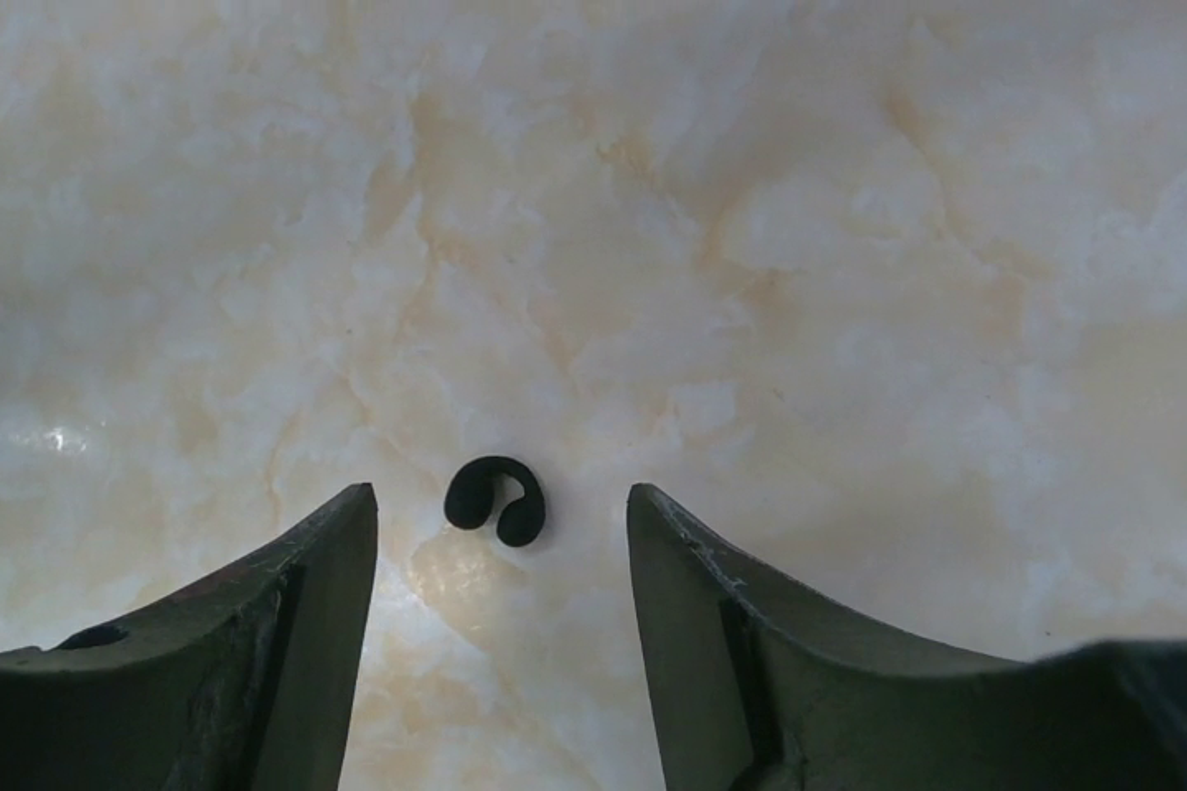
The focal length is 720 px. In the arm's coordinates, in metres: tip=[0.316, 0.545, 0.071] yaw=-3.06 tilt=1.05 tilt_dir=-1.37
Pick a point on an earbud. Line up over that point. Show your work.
Earbud: at (470, 498)
Spot straight below the gripper: (535, 504)
Error right in the image ~ -0.017 m
Error up in the image ~ 0.001 m
Image right, in the arm's axes = (cos(yaw), sin(yaw)) = (cos(-3.06), sin(-3.06)) = (-0.997, -0.082)
Image up, in the arm's axes = (-sin(yaw), cos(yaw)) = (0.082, -0.997)
Move = error right * image right + error up * image up = -0.017 * (-0.997, -0.082) + 0.001 * (0.082, -0.997) = (0.017, 0.000) m
Goal = tip + move = (0.316, 0.545) + (0.017, 0.000) = (0.333, 0.545) m
Distance to move = sqrt(0.017**2 + 0.000**2) = 0.017 m
Lined up before the move (within 0.02 m)? 0.017 < 0.02, so yes
